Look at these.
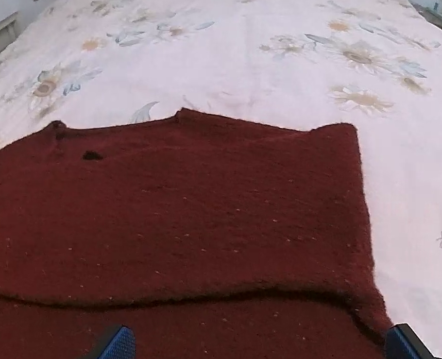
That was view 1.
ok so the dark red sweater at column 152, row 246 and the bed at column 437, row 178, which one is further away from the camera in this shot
the bed

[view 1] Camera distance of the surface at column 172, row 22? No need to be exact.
About 663 millimeters from the camera.

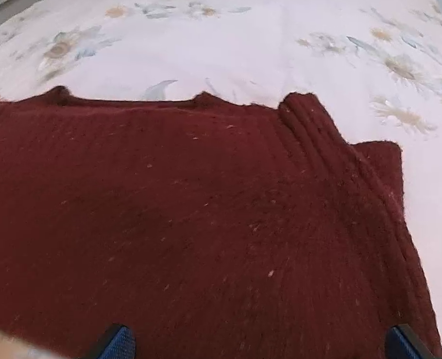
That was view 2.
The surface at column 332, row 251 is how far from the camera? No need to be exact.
Roughly 158 millimeters.

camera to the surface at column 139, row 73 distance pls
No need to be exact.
About 340 millimeters.

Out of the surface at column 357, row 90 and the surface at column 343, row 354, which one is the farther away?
the surface at column 357, row 90

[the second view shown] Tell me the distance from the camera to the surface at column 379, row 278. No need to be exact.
143 millimeters, roughly.

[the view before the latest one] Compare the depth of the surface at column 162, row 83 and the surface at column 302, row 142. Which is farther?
Probably the surface at column 162, row 83.

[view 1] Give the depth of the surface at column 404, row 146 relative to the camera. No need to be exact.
Roughly 287 millimeters.

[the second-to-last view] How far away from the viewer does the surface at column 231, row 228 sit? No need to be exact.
Depth: 216 millimeters.

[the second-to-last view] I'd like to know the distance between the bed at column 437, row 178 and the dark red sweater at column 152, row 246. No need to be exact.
They're about 285 millimeters apart.

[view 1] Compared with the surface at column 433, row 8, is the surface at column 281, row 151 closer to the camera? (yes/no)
Yes.

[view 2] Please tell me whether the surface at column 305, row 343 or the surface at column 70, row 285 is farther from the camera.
It would be the surface at column 70, row 285.

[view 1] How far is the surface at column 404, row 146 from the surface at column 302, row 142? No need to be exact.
My estimate is 132 millimeters.

